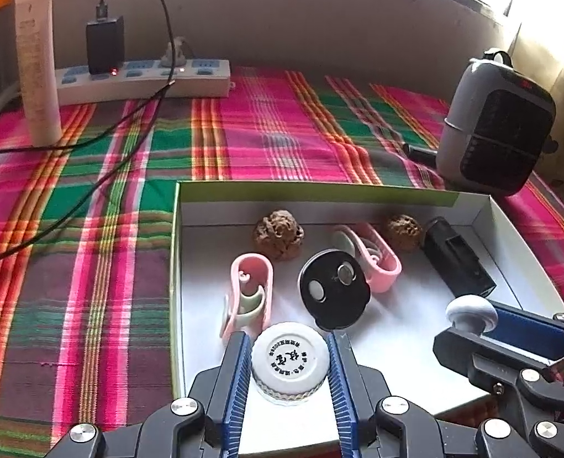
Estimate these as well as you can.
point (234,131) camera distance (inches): 11.9
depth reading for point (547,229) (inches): 11.9
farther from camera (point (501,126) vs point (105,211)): point (501,126)
